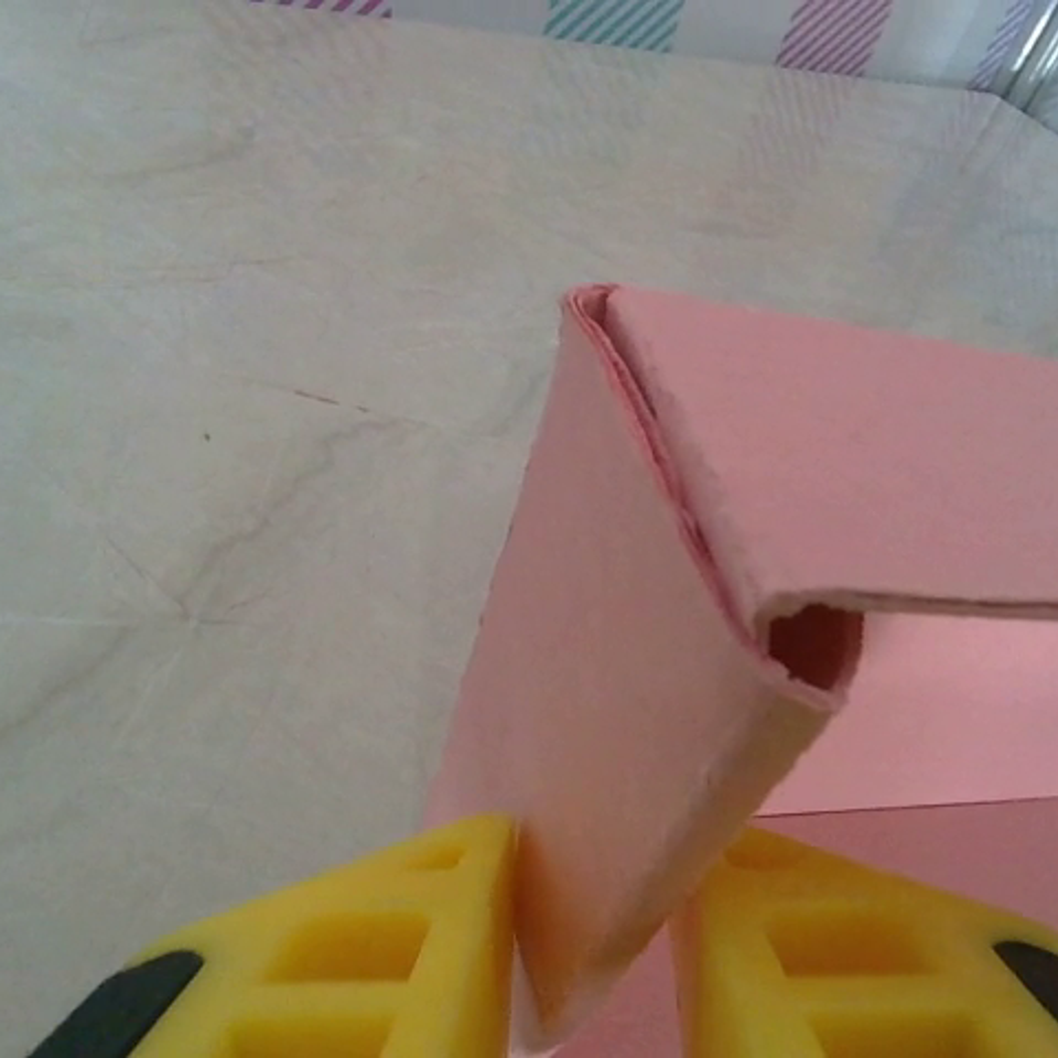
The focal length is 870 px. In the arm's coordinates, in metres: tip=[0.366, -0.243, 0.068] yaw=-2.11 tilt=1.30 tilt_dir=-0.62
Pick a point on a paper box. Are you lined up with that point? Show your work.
Paper box: pixel (827, 567)
Where the gripper would land if it went straight down: (594, 859)
Gap right in the picture ≈ -0.001 m
Gap up in the picture ≈ -0.005 m (as if seen from straight overhead; perspective puts the point's pixel above the landing spot)
Picture right, in the arm's axes = (cos(yaw), sin(yaw)) = (cos(-2.11), sin(-2.11)) = (-0.513, -0.858)
Picture up, in the arm's axes = (-sin(yaw), cos(yaw)) = (0.858, -0.513)
Move = gap right · picture right + gap up · picture up = -0.001 · (-0.513, -0.858) + (-0.005) · (0.858, -0.513) = (-0.004, 0.003) m
Target = tip + move = (0.366, -0.243) + (-0.004, 0.003) = (0.362, -0.240) m
Distance to move = √((-0.004)² + 0.003²) = 0.005 m
Lined up (within 0.02 m)? 0.005 < 0.02, so yes
